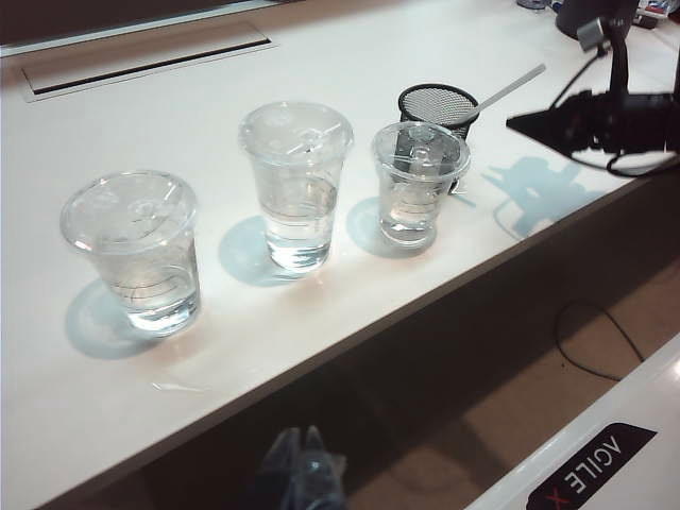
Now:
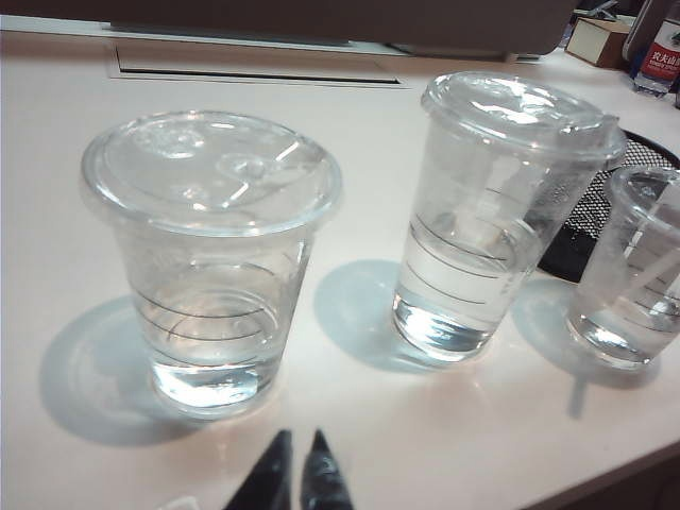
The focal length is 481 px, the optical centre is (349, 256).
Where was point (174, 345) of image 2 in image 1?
[136, 302]
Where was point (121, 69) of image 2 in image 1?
[34, 91]
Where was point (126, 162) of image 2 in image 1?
[83, 222]
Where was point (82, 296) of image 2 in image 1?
[72, 284]
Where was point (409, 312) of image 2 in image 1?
[274, 250]
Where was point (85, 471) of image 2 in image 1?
[108, 373]
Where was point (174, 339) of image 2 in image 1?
[135, 300]
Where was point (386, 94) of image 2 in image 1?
[259, 56]
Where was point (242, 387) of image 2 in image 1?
[181, 314]
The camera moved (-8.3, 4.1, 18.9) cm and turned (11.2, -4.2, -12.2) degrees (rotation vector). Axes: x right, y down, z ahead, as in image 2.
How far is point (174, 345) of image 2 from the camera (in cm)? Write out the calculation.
Match in image 1: (136, 302)
Lens distortion: small
Corrected for the turn = (136, 302) rotated by (-11.2, 4.2, 12.2) degrees = (157, 353)
Parallax in x = 157 − 174 = -17 px
Pixels from centre = 157 − 349 = -192 px
Depth = (focal length × move right − pixels from centre × move ahead) ÷ parallax = (481 × (-8.3) − (-192) × 18.9) ÷ (-17) = (-3992.3 − (-3628.8)) ÷ (-17) = -363.5 ÷ (-17) = 21.4 cm
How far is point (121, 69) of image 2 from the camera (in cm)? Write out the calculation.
Match in image 1: (34, 91)
Lens distortion: small
Corrected for the turn = (34, 91) rotated by (-11.2, 4.2, 12.2) degrees = (125, 142)
Parallax in y = 142 − 69 = 73 px
Pixels from centre = 142 − 256 = -114 px
Depth = (focal length × move down − pixels from centre × move ahead) ÷ parallax = (481 × 4.1 − (-114) × 18.9) ÷ 73 = (1972.1 − (-2154.6)) ÷ 73 = 4126.7 ÷ 73 = 56.5 cm
